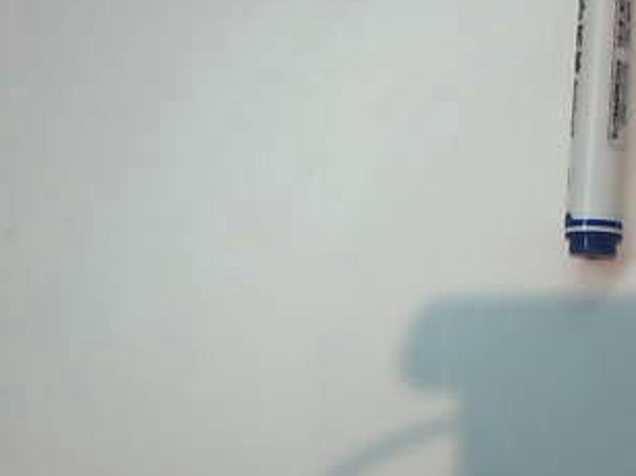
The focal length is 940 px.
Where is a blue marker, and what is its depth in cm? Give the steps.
Position in the image: (601, 112)
Edges: (580, 29), (631, 31)
Apparent span = sqrt((631 - 580)^2 + (31 - 29)^2) = 51 px
Actual span ≈ 1.4 cm
Distance = focal length * actual span / apparent span = 940 * 1.4 / 51 = 25.8 cm
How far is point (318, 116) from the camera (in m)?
0.291
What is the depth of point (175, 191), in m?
0.304
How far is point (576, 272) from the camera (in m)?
0.262
